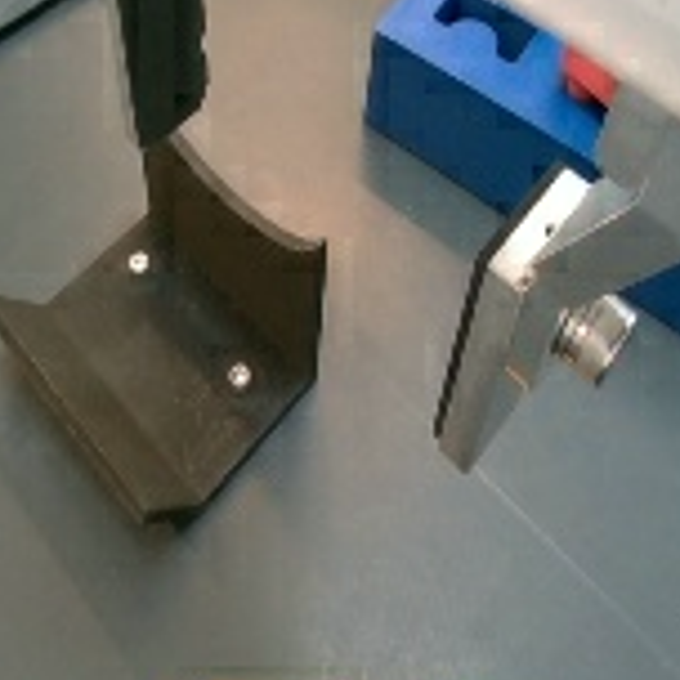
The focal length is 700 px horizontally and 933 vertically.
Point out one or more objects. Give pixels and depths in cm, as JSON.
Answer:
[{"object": "dark fixture", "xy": [163, 351], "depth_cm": 33.6}]

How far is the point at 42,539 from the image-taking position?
29.4cm

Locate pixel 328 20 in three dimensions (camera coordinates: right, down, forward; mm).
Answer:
(-9, -161, 476)

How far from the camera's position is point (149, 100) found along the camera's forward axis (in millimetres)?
162

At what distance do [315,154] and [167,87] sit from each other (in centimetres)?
25.7

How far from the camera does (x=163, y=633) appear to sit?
28.0 centimetres

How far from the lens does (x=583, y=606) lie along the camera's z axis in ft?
1.00

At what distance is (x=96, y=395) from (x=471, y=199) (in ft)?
0.74

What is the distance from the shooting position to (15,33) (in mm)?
448

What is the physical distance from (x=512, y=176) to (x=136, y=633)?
26.0 centimetres

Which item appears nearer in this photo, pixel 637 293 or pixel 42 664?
pixel 42 664

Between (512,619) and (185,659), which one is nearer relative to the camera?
(185,659)

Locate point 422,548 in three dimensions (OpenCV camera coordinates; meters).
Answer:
(0.036, 0.069, 0.309)

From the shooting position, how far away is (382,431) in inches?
13.16

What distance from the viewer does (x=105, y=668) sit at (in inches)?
10.68

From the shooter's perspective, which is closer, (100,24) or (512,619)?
(512,619)

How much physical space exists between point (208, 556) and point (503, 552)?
0.424ft

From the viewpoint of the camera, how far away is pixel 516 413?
34.5 centimetres
